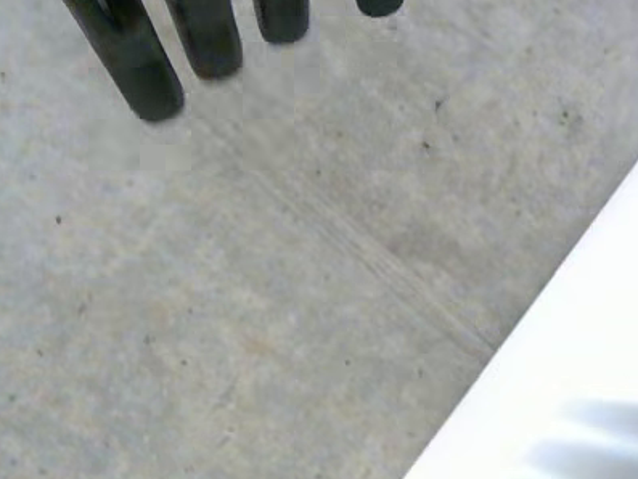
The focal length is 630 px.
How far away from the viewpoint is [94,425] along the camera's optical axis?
0.460m

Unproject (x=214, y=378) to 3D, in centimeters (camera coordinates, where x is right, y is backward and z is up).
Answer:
(-7.5, -47.4, -10.2)

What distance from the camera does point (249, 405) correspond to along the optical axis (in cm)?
47.2

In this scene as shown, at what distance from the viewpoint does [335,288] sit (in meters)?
0.495

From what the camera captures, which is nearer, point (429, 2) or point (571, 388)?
point (571, 388)

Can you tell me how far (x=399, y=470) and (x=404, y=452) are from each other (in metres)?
0.013

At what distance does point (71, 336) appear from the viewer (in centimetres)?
47.0

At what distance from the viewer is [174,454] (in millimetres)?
461

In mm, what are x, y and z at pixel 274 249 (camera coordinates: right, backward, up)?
(-33, -497, -8)

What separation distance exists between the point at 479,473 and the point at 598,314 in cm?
12.4

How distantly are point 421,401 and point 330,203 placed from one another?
17.2 cm

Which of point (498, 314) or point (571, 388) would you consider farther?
point (498, 314)

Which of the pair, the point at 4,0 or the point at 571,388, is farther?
the point at 4,0

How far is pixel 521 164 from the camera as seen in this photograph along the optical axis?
1.745ft

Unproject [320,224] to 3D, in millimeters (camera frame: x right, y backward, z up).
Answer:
(2, -504, 12)

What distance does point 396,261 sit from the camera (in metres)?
0.504

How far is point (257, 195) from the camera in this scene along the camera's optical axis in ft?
1.653

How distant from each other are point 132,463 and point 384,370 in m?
0.192

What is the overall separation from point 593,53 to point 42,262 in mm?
496

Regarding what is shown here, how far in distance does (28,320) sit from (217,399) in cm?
14.3

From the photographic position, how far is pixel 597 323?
37.0cm
